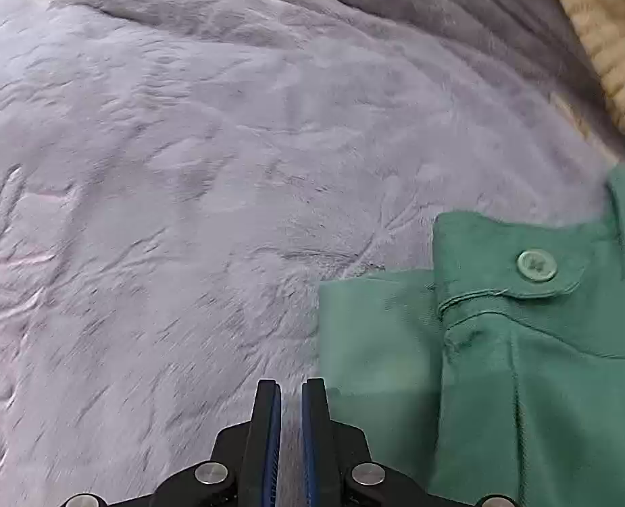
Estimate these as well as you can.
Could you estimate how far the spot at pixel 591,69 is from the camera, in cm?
30.5 cm

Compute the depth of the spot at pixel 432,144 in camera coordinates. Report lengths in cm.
23.2 cm

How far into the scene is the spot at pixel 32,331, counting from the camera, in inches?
5.2 in

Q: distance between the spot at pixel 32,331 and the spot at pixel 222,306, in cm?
7.7 cm

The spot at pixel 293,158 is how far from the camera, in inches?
7.9 in

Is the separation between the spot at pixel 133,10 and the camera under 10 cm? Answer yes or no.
no

